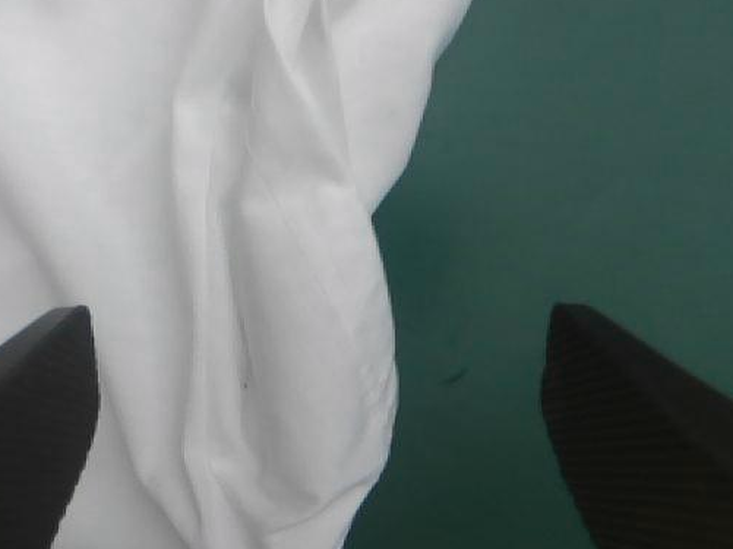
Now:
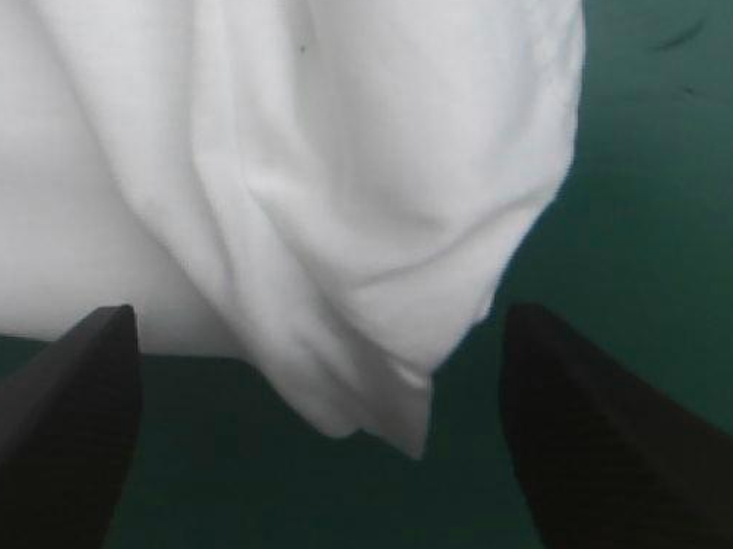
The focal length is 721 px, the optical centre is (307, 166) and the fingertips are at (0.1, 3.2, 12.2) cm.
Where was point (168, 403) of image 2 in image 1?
out of view
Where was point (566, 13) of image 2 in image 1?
[384, 375]
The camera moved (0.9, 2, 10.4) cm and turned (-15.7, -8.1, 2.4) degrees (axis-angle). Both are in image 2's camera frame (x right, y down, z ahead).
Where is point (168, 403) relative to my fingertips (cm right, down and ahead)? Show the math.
Match in image 1: out of view, so can't triangulate
Estimated depth ≈ 17.1 cm
Right of the camera = (x - centre x) × depth / focal length = (168 - 307) × 17.1 / 721 = -3.3 cm
Down from the camera = (y - centre y) × depth / focal length = (403 - 166) × 17.1 / 721 = 5.6 cm
Offset = (right, down, depth) - fingertips = (-3.3, 5.6, 17.1) - (0.1, 3.2, 12.2) = (-3.4, 2.4, 4.9) cm
Is that point where the fingertips would close? no
